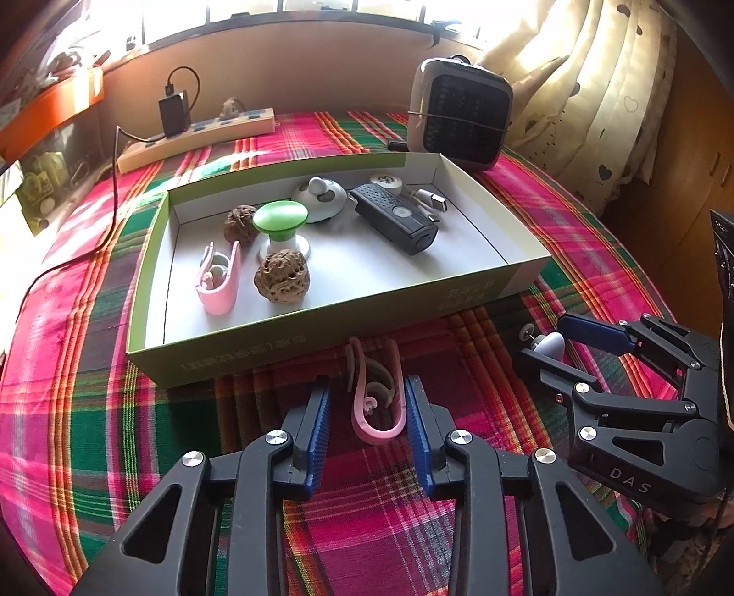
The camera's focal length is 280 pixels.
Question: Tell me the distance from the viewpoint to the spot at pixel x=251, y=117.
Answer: 30.7 cm

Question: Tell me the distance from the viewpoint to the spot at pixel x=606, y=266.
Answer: 23.2 cm

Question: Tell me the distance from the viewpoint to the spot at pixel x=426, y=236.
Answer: 17.5 cm

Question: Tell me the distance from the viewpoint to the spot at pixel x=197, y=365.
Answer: 10.7 cm

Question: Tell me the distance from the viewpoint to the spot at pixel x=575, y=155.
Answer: 50.5 cm

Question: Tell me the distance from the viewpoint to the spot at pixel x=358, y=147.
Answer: 30.6 cm

